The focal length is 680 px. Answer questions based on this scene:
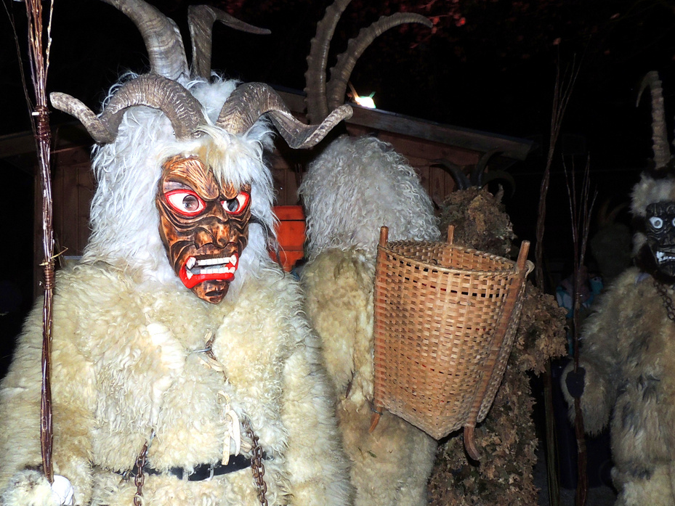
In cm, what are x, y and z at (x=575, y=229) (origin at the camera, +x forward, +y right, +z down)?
(429, 145, -14)

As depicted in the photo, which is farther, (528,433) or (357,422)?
(528,433)

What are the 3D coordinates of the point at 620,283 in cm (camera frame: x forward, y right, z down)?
(431, 174, 19)

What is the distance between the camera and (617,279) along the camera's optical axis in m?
4.34

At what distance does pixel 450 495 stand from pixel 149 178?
2.97m

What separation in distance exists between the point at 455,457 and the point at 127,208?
287 cm

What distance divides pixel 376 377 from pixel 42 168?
5.39 feet

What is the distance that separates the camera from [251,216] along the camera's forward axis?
2614 mm

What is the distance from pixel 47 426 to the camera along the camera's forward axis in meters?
1.92

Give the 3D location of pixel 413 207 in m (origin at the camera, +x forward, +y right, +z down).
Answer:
(3.45, 0.38, -0.22)

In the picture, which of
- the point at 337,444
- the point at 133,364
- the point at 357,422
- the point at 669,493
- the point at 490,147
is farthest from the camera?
the point at 490,147

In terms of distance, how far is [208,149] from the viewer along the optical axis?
236cm

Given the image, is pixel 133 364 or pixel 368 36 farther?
pixel 368 36

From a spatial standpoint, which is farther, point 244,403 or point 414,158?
point 414,158

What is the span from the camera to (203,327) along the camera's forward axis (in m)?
2.33

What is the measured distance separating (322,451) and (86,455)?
865 millimetres

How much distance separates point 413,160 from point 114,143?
4738 mm

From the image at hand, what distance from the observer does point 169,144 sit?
7.75 feet

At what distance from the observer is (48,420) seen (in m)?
1.93

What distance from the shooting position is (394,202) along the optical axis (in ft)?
11.1

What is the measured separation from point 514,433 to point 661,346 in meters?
0.99

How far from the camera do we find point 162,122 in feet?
7.85

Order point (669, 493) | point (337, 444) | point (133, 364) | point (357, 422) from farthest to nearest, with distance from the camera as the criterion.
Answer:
1. point (669, 493)
2. point (357, 422)
3. point (337, 444)
4. point (133, 364)
